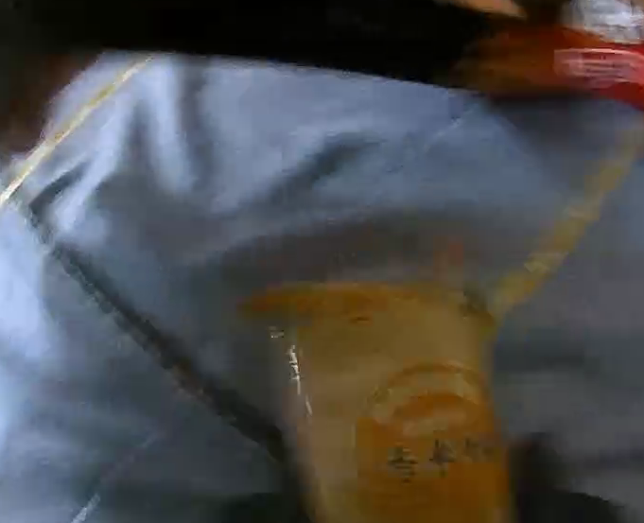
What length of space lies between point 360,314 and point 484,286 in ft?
0.097

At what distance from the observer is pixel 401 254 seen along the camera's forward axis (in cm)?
12.4

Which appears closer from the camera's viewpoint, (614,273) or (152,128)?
(614,273)

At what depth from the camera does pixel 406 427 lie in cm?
9.6

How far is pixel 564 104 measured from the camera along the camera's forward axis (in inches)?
5.39

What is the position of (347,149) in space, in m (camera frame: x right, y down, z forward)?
(0.006, -0.027, 0.141)

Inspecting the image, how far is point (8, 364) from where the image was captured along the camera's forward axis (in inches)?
5.16

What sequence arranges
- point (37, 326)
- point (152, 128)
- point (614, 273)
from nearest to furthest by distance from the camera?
point (614, 273), point (37, 326), point (152, 128)

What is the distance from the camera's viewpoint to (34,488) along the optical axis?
0.115 m

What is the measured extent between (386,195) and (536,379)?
5.3 cm

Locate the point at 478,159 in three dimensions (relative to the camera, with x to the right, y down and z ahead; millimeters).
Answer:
(36, -24, 133)

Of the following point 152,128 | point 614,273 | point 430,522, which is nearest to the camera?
point 430,522

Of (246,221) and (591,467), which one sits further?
(246,221)

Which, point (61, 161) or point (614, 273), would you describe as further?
point (61, 161)

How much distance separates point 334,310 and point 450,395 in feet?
0.086

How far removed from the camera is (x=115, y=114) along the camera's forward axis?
16.3cm

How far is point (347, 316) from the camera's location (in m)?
0.106

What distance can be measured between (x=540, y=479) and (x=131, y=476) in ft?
0.267

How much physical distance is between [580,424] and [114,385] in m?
0.098

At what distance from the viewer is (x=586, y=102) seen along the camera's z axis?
0.136 m

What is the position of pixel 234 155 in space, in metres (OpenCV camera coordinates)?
(-0.023, -0.027, 0.146)

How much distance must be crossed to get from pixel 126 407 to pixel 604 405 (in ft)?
0.327

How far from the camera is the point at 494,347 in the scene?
4.38 inches
